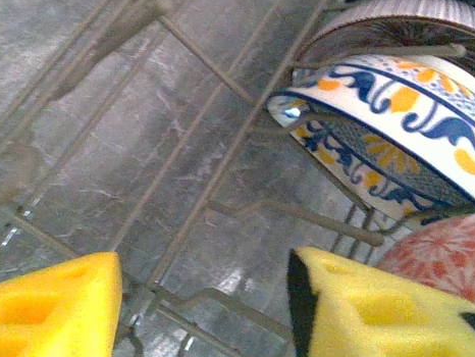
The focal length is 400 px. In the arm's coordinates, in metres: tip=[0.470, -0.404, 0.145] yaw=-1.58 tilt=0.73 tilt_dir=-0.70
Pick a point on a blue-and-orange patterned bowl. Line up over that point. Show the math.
Blue-and-orange patterned bowl: at (415, 143)
Where the gripper would land: (84, 211)
Error right in the image ≈ 0.082 m
Error up in the image ≈ 0.030 m
Image right, in the arm's axes = (cos(yaw), sin(yaw)) = (cos(-1.58), sin(-1.58)) = (-0.009, -1.000)
Image up, in the arm's axes = (-sin(yaw), cos(yaw)) = (1.000, -0.009)
Move = error right × image right + error up × image up = 0.082 × (-0.009, -1.000) + 0.030 × (1.000, -0.009) = (0.029, -0.082) m
Target = tip + move = (0.470, -0.404) + (0.029, -0.082) = (0.499, -0.486) m
Distance to move = √(0.029² + (-0.082)²) = 0.087 m
Lined up already (within 0.02 m)? 0.087 ≥ 0.02, so no
